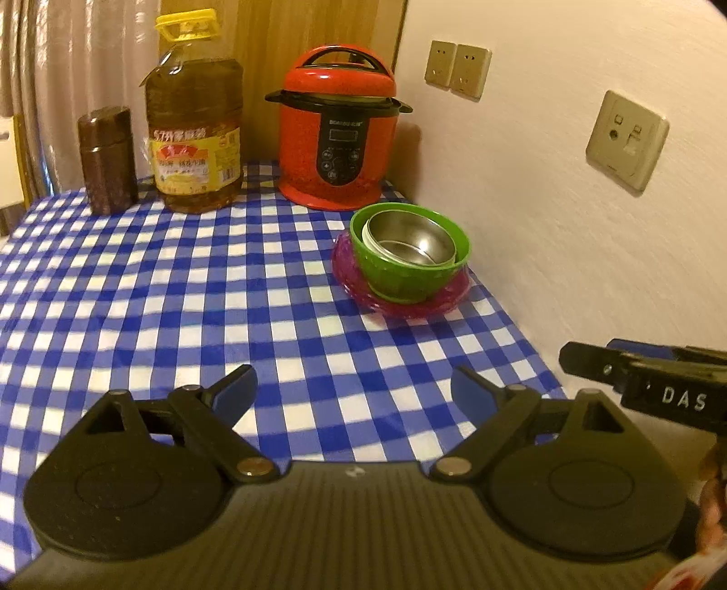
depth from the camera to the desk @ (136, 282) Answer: That's 0.40 m.
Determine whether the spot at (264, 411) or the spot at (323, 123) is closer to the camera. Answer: The spot at (264, 411) is closer.
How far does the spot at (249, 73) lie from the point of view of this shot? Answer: The spot at (249, 73) sits about 0.57 m away.
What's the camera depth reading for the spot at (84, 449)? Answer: Somewhere near 0.05 m.
